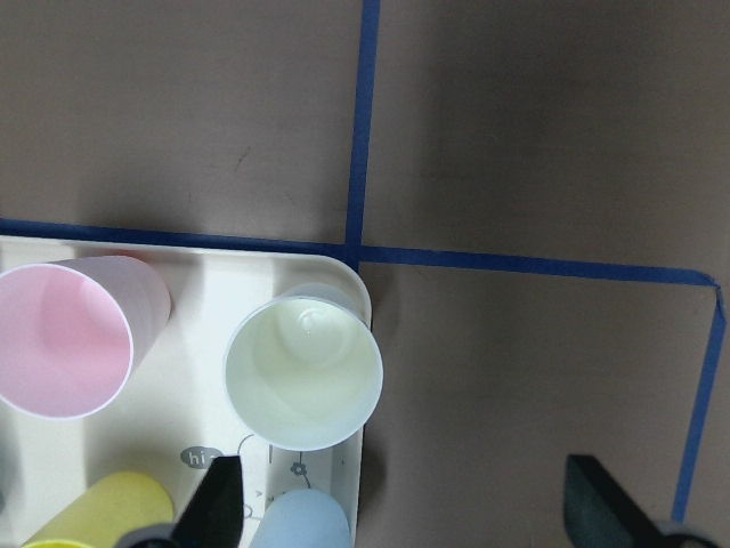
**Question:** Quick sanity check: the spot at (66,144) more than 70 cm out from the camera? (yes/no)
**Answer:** no

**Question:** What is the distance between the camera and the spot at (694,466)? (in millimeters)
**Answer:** 360

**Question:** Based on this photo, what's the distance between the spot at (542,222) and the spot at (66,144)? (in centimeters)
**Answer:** 28.7

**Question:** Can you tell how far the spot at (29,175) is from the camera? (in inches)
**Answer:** 12.3

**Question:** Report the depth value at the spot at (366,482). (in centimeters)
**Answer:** 35.8

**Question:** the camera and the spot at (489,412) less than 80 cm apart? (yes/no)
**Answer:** yes

